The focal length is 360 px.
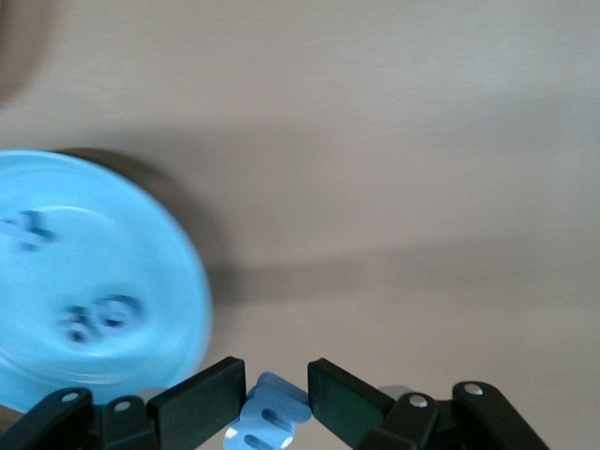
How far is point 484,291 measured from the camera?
0.262m

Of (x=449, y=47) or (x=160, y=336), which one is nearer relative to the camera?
(x=449, y=47)

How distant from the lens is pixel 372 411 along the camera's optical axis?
0.111 meters

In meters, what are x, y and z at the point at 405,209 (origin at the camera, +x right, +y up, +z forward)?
(0.069, 0.011, 0.244)

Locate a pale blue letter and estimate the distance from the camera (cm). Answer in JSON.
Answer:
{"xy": [270, 418], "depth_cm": 13.5}

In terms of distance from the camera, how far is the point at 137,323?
0.262 metres

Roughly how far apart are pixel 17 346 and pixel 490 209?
1.161 ft

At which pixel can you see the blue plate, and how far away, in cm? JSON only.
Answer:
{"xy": [179, 282], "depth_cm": 25.0}

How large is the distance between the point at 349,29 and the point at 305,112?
53 millimetres

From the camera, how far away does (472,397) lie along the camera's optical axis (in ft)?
0.324

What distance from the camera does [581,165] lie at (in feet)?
0.772

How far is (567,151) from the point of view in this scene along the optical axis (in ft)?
0.763

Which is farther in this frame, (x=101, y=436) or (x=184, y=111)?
(x=184, y=111)

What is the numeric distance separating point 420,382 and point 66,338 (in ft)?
0.888

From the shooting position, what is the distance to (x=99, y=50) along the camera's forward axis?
0.214m

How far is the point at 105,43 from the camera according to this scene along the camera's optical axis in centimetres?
21.3

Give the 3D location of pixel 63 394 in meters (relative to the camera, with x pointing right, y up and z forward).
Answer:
(-0.067, -0.047, 0.101)

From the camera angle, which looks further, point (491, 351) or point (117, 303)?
point (491, 351)

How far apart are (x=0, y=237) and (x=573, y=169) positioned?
1.260 ft
